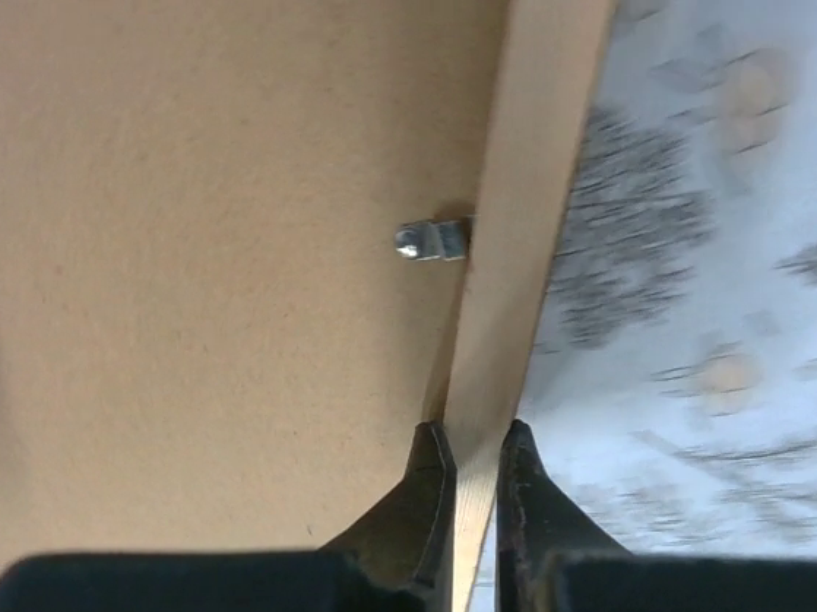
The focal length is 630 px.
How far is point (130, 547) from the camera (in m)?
0.205
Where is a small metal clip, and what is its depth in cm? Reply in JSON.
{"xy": [430, 240], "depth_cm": 12.6}
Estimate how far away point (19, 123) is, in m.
0.135
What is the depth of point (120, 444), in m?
0.180
